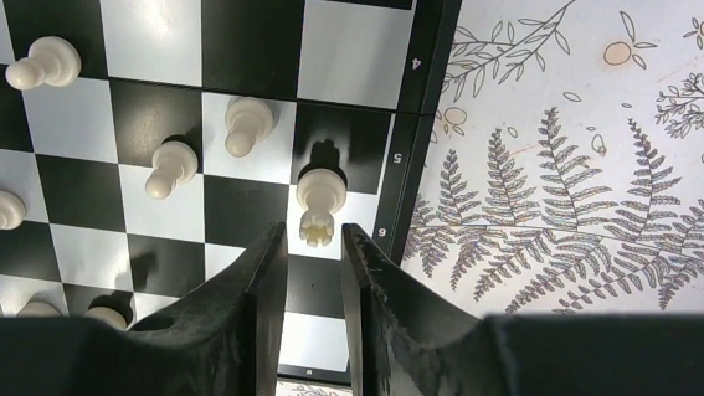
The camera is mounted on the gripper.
[request] What's the distance between the gripper's fingertips and the cream-white rook at (320, 193)?
Options: 1.8 cm | 3.5 cm
[reply] 1.8 cm
[request] Measure the sideways offset of the white pawn at (54, 63) from the jaws.
Options: 8.0 cm right | 8.0 cm left
[reply] 8.0 cm left
[request] Suppose you drive the end effector forward by 8.4 cm. Would you still come up short of the white pawn at (54, 63)?
Options: Yes | No
[reply] No
